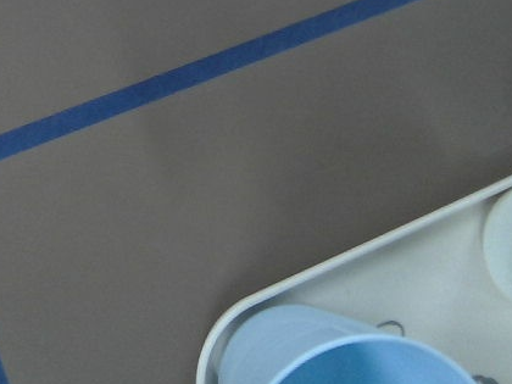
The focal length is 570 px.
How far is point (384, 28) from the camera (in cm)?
25.2
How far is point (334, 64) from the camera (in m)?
0.249
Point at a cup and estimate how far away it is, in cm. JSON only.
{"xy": [293, 350], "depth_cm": 17.8}
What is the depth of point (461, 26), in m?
0.256
